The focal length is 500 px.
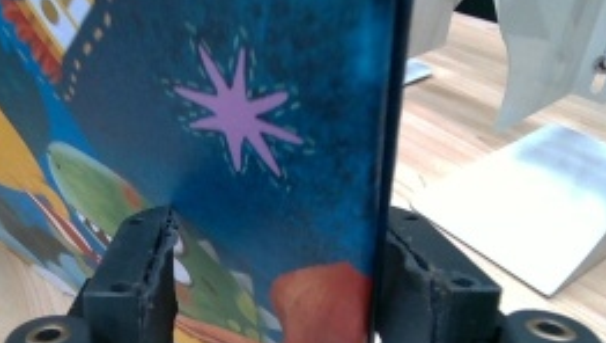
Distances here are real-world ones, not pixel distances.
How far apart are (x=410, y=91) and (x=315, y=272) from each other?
33.4 centimetres

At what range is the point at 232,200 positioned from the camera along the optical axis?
0.081 m

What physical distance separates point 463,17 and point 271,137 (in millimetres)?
503

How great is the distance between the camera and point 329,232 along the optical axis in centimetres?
7.2

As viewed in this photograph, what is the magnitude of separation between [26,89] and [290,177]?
0.225ft

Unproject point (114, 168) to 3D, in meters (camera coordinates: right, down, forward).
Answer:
(-0.039, -0.001, 0.099)

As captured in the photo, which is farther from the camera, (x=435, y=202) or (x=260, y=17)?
(x=435, y=202)

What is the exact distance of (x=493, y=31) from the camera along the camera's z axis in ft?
1.622

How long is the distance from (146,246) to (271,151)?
0.087 ft

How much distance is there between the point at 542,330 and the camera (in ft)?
0.224

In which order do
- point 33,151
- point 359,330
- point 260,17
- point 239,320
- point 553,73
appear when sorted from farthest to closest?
point 553,73
point 33,151
point 239,320
point 359,330
point 260,17

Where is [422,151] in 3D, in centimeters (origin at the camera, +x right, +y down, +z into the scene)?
(7.2, -1.2, 32.9)

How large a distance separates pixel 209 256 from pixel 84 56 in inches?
1.70

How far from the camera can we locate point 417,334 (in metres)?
0.074

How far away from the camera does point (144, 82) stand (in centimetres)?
7.7

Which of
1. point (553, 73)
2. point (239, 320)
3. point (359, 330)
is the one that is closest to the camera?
point (359, 330)

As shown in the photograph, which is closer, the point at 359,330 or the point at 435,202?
the point at 359,330

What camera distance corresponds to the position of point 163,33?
0.226 ft

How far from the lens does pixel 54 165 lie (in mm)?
127

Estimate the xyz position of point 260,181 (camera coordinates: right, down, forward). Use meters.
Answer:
(-0.007, 0.002, 0.075)

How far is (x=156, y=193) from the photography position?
9.5 centimetres

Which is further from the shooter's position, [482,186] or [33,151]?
[482,186]
